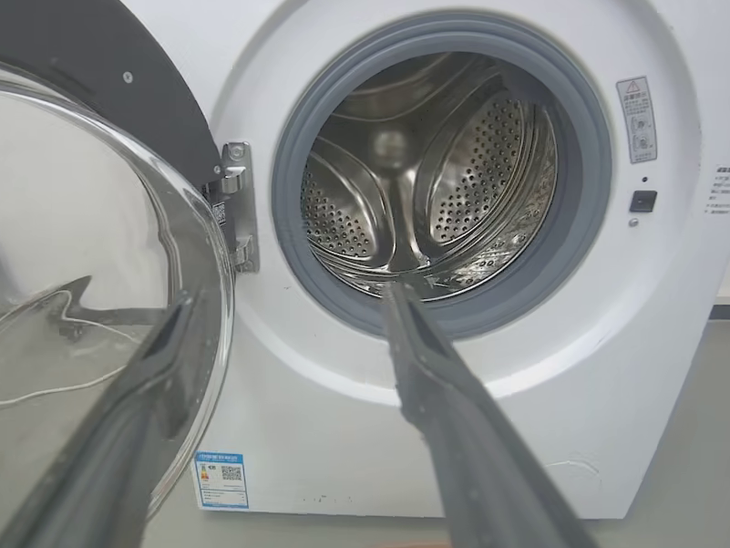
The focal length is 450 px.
[INFO] the spot at pixel column 491, row 28 depth: 41.2 centimeters
[INFO] the spot at pixel column 279, row 67 depth: 41.8 centimeters
[INFO] depth difference (the spot at pixel column 330, row 236 farther than the spot at pixel column 519, row 242): 32.1 centimeters
